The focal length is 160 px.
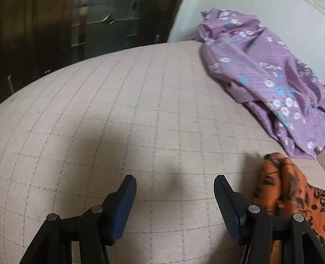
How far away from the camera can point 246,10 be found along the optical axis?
547mm

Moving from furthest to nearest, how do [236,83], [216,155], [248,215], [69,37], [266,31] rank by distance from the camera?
[69,37] > [266,31] > [236,83] > [216,155] > [248,215]

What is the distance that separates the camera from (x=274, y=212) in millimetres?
134

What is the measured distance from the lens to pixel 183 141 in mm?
227

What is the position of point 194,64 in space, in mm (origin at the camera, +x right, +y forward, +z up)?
(82, 395, 181)

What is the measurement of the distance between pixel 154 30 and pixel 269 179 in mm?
876

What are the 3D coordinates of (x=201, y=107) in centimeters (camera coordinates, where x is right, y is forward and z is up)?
(7.2, 29.0, 4.6)

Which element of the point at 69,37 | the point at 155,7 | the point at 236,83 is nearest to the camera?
the point at 236,83

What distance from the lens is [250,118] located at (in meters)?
0.319

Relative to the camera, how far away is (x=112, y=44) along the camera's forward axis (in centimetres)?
65.4

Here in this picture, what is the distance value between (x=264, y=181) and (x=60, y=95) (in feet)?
1.076

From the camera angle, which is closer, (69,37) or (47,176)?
(47,176)

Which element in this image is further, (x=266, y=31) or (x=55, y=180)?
(x=266, y=31)

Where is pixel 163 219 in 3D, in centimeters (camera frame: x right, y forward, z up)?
(-0.1, 15.1, -9.2)

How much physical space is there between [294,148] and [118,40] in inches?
31.81

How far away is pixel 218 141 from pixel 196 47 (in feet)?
1.256

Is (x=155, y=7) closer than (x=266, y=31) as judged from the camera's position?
No

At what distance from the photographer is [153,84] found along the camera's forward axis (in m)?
0.293

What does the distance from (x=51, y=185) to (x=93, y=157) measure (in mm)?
61

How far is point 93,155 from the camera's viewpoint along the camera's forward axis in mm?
175

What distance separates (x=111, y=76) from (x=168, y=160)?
0.629ft

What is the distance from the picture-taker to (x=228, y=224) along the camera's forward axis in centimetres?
7.3

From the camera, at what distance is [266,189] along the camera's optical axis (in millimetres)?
162
